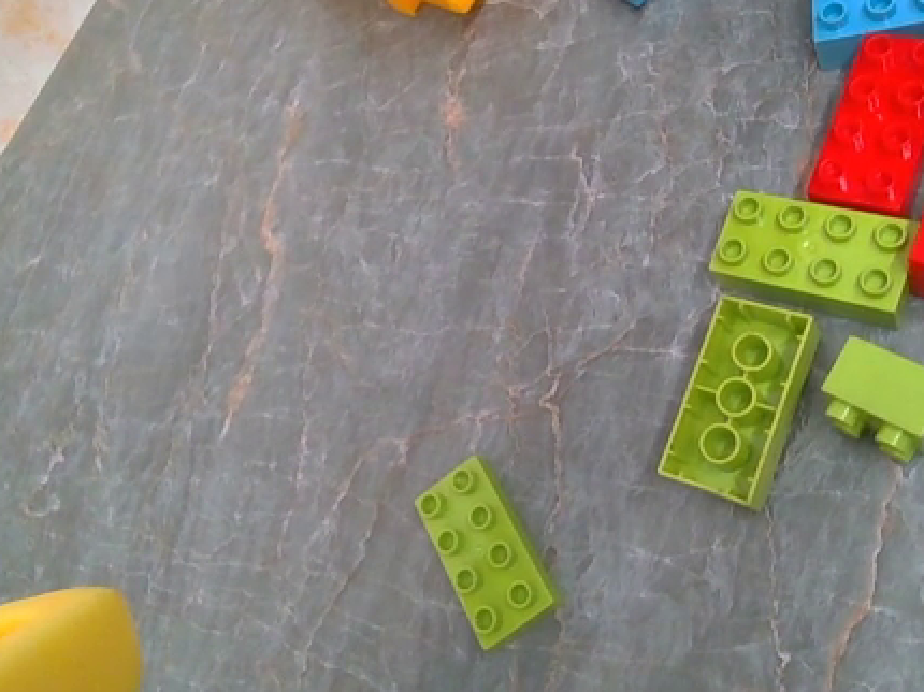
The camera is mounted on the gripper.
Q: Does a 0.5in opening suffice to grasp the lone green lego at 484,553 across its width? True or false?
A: False
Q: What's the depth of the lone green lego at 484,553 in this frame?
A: Approximately 12.0in
